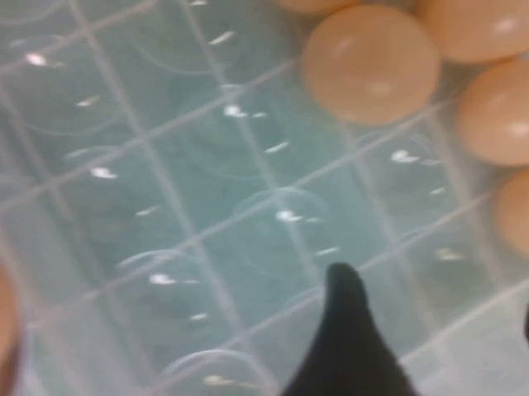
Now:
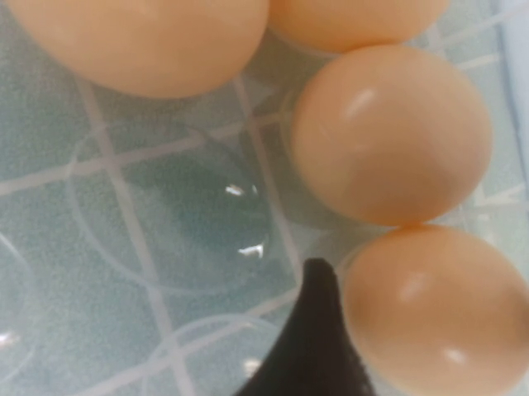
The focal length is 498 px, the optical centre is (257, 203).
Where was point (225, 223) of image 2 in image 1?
[415, 176]
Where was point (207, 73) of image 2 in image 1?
[405, 110]
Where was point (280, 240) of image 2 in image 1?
[449, 180]
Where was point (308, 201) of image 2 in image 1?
[465, 153]
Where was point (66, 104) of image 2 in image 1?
[326, 129]
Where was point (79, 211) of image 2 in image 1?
[340, 183]
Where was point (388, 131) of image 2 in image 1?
[510, 116]
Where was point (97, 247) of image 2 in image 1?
[351, 199]
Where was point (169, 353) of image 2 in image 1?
[394, 248]
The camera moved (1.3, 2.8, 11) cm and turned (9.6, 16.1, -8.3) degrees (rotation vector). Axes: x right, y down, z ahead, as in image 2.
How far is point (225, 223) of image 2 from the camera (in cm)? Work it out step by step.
Same point in image 1: (415, 176)
Lens distortion: small
Corrected for the turn = (415, 176) rotated by (-9.6, -16.1, 8.3) degrees = (267, 272)
Disparity in y = 272 - 223 = 49 px
Pixels from centre = 272 - 203 = 69 px
Depth = (focal length * move down - pixels from centre * move ahead) / disparity = (498 * 2.8 - 69 * 11) / 49 = (1394.4 - 759) / 49 = 635.4 / 49 = 13.0 cm
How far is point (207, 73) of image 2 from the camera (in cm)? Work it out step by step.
Same point in image 1: (405, 110)
Lens distortion: small
Corrected for the turn = (405, 110) rotated by (-9.6, -16.1, 8.3) degrees = (265, 208)
Disparity in y = 208 - 73 = 135 px
Pixels from centre = 208 - 203 = 5 px
Depth = (focal length * move down - pixels from centre * move ahead) / disparity = (498 * 2.8 - 5 * 11) / 135 = (1394.4 - 55) / 135 = 1339.4 / 135 = 9.9 cm
